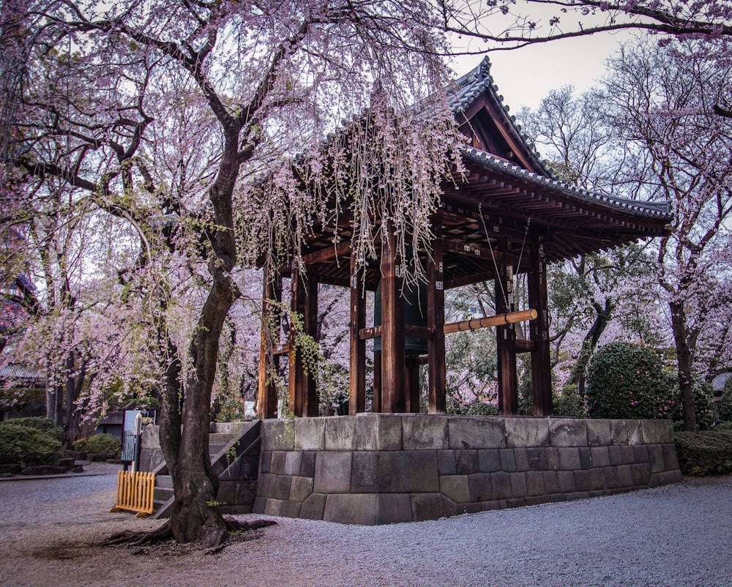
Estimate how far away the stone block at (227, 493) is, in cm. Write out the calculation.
Opposite edges: (226, 481), (226, 506)
Physical size: about 33.8 cm
Size in the image = 506 - 481 = 25 px
Focal length: about 580 px
Distance = focal length * physical size / size in the image = 580 * 33.8 / 25 = 784.2 cm
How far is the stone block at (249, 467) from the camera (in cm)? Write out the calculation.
Opposite edges: (249, 454), (249, 481)
Physical size: about 37.8 cm
Size in the image = 481 - 454 = 27 px
Distance = focal length * physical size / size in the image = 580 * 37.8 / 27 = 812.0 cm
